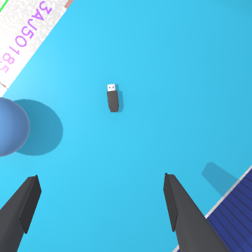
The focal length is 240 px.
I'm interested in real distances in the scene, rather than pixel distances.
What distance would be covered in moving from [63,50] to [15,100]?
0.072 m

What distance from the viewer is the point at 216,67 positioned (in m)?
0.253

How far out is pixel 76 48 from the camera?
0.797 ft

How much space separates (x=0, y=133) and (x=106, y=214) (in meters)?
0.145

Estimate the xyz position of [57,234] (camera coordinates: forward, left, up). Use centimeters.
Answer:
(27.1, 7.9, -12.5)

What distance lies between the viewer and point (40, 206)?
10.44 inches

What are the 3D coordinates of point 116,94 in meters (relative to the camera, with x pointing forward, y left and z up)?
(0.245, 0.010, 0.032)

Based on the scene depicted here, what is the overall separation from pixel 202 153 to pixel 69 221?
16.8cm

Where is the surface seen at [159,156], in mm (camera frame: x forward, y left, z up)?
(264, -36, -33)

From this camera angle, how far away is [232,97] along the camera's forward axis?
25.9 centimetres

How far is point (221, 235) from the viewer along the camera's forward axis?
721 mm

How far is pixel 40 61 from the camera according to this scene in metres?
0.243

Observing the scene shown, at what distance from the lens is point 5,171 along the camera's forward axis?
0.257 meters

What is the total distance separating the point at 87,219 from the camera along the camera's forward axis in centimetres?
27.0

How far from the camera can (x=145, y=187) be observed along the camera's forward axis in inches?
10.56
